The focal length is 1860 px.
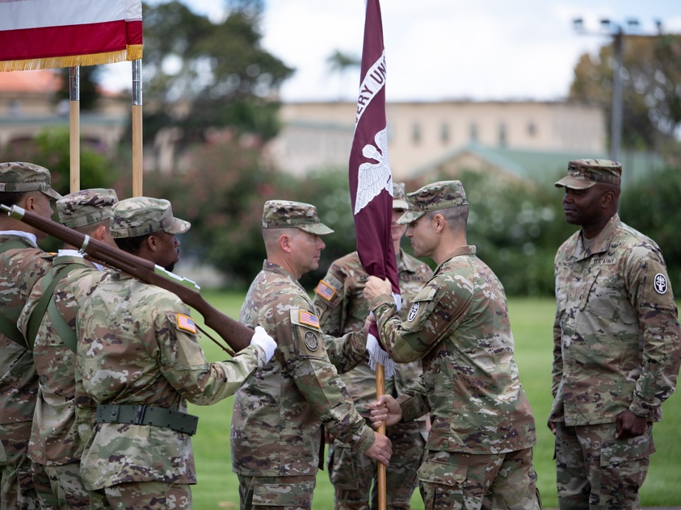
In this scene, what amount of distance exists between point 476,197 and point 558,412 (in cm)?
6709

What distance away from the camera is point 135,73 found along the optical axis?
42.4 ft

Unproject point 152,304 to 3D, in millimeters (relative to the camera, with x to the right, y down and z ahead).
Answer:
(-944, 249, 9307)

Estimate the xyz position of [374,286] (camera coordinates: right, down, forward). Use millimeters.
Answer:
(216, 198, 11830)

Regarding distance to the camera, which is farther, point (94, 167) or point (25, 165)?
point (94, 167)

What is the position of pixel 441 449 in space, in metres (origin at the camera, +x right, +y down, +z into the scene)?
(0.59, 1.14, 10.82)

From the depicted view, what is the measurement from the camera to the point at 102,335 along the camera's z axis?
9329mm

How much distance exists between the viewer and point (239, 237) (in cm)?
7548

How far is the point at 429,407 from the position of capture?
11.9m

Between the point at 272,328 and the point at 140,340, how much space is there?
1.76 m

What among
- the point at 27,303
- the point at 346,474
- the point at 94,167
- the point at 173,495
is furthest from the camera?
the point at 94,167

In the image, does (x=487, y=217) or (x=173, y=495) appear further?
(x=487, y=217)

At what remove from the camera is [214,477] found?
63.4ft

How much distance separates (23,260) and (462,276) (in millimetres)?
2796

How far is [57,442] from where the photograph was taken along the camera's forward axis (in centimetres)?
1062

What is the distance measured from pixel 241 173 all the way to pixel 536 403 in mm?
51774

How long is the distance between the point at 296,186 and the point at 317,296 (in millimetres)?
64227

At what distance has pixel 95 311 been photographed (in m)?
9.47

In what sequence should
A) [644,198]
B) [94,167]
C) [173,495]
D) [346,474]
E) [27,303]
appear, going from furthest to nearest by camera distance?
[644,198] > [94,167] > [346,474] > [27,303] > [173,495]

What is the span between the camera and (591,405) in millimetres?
12221

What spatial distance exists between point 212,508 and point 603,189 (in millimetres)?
5504

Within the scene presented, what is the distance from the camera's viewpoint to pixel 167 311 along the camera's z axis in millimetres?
9268

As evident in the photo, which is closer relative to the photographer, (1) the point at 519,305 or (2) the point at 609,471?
(2) the point at 609,471
